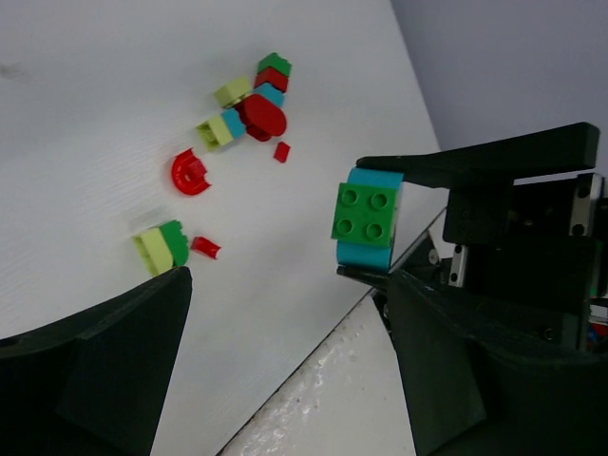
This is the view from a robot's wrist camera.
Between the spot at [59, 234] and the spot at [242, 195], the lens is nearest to the spot at [59, 234].
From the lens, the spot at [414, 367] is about 0.112 meters away.
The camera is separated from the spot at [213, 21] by 0.442 meters.
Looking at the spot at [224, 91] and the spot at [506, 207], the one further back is the spot at [224, 91].
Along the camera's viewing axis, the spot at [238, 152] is 0.459 meters out.
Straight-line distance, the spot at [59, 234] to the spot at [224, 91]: 0.228 meters.
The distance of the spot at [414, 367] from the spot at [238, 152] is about 0.391 meters.
